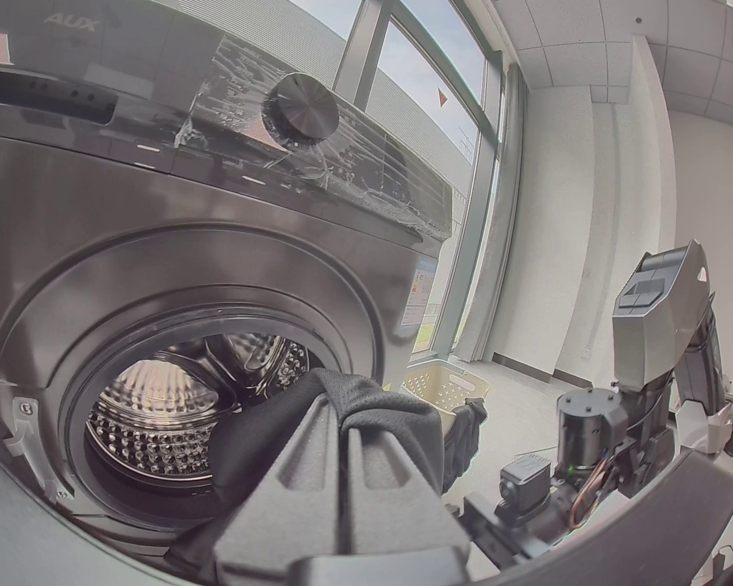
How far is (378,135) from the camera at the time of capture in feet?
0.789

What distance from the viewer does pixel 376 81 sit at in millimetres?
933

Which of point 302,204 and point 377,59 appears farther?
point 377,59

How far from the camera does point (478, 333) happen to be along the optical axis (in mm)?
2029

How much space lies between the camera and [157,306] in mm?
146

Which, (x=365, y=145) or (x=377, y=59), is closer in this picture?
(x=365, y=145)

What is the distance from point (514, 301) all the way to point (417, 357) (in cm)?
106.6

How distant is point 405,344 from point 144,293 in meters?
0.347

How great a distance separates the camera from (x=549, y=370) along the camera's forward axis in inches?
80.20

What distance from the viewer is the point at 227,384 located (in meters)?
0.513

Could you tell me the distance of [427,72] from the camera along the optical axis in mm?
1167

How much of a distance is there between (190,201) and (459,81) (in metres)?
2.015

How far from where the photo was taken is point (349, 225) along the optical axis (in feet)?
0.785

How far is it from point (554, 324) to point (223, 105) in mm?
2607

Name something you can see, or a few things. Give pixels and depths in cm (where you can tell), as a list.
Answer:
- cloth [377,403]
- basket [444,385]: 100.9 cm

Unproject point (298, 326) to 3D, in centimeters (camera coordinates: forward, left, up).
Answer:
(24.0, 6.6, -3.4)

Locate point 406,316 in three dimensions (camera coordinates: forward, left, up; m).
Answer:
(0.373, -0.059, -0.035)
